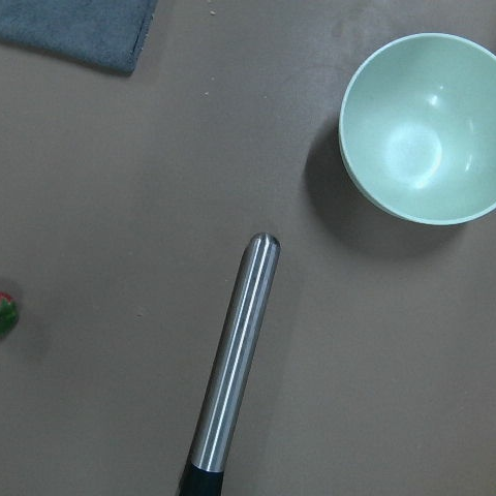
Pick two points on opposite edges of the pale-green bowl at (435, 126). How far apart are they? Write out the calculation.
True size ≈ 13.2 cm
Edge pixels: (436, 33), (436, 223)
Apparent size = 223 − 33 = 190 px
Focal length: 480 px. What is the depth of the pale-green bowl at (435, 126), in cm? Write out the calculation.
Distance from the camera = focal length × true size / apparent size = 480 × 13.2 / 190 = 33.3 cm
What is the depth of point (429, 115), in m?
0.37
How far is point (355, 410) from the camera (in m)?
0.36
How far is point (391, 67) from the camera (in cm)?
34.4
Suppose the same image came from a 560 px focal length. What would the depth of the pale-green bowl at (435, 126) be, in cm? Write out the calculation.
Distance from the camera = focal length × true size / apparent size = 560 × 13.2 / 190 = 38.9 cm
